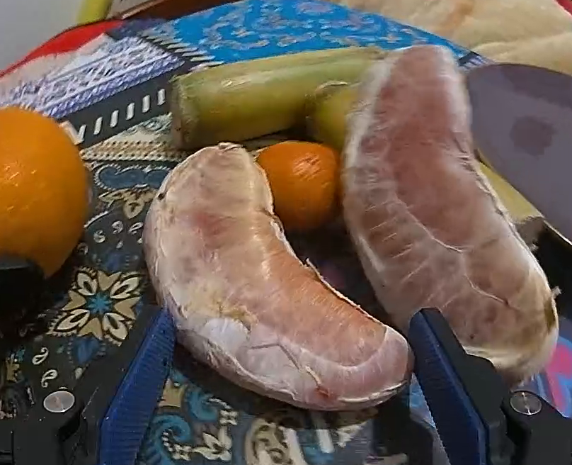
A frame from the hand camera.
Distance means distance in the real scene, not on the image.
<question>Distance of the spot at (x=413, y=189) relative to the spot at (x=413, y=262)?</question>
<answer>about 0.8 inches</answer>
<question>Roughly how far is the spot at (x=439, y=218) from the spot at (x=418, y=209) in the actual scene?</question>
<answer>about 0.3 inches</answer>
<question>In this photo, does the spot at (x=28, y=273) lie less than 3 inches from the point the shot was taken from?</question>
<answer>no</answer>
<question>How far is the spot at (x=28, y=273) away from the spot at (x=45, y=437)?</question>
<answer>about 2.4 inches</answer>
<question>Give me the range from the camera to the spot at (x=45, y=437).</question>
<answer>about 2.5 inches</answer>
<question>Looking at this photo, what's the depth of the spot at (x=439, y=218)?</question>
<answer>about 4.7 inches</answer>
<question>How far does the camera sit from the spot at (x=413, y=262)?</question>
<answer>about 4.8 inches</answer>
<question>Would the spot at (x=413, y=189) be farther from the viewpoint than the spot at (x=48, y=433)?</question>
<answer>yes</answer>
